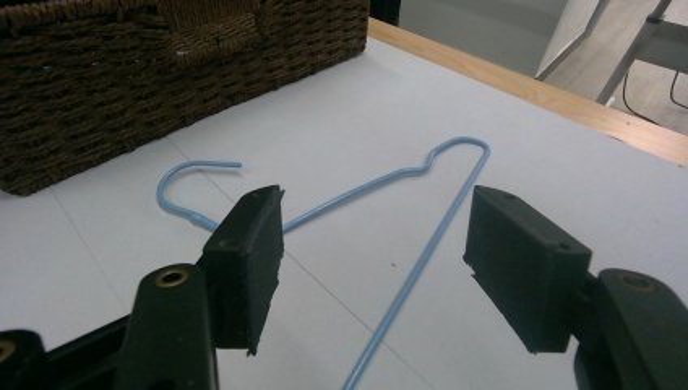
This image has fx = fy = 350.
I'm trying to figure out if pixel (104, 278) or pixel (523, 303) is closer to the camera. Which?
pixel (523, 303)
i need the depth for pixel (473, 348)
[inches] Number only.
7.6
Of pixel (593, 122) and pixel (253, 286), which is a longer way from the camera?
pixel (593, 122)
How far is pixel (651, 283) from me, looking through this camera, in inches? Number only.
2.5
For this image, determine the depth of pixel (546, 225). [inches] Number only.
3.1
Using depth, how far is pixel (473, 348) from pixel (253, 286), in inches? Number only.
6.3
